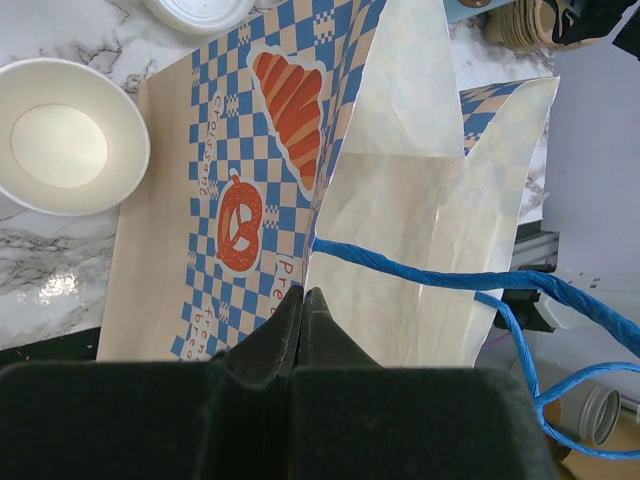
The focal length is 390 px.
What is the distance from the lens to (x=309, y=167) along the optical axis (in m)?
0.166

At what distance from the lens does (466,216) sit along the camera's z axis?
258 mm

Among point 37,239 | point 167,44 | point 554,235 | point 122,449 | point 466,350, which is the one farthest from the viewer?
point 554,235

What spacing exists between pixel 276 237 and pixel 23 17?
26.0 centimetres

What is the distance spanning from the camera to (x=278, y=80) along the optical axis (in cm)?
17.7

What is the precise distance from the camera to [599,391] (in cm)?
65.3

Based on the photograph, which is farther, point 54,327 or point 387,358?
point 54,327

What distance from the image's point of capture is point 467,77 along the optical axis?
0.562 meters

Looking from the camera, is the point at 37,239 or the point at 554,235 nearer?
the point at 37,239

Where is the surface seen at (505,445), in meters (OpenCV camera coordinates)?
(0.014, 0.015, 0.029)

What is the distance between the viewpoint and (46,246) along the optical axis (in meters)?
0.300

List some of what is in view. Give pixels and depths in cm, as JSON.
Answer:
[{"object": "lidless paper cup", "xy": [65, 135], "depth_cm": 29.6}]

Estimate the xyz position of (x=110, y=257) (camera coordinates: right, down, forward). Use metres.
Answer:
(-0.179, 0.011, 0.328)

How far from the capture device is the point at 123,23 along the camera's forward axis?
306 millimetres

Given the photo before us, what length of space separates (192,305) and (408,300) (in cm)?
14.2

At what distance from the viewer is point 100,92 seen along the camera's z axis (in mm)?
252

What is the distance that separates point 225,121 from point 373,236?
0.123 metres

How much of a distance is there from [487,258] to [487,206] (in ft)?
0.112
